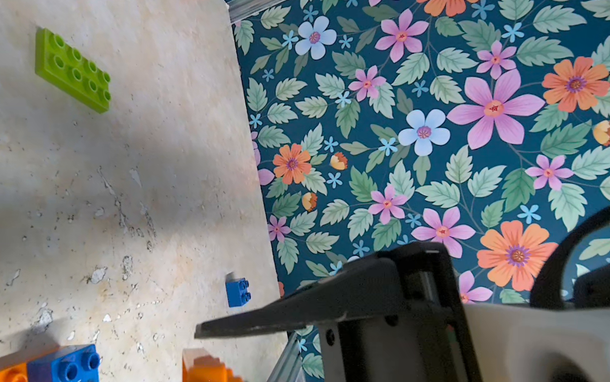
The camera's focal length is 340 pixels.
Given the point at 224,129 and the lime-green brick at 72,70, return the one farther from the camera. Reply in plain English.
Looks like the point at 224,129.
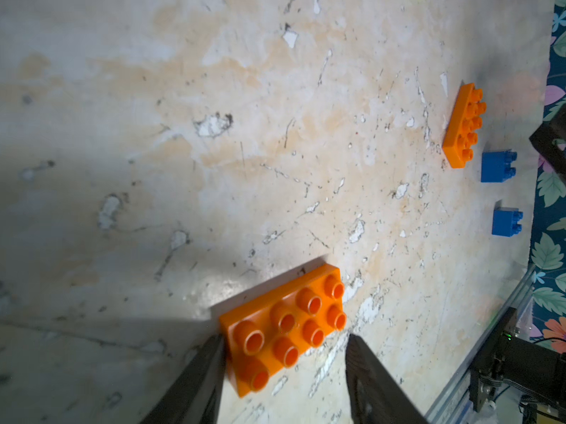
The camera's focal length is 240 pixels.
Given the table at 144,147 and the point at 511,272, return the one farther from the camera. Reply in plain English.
Looks like the point at 511,272.
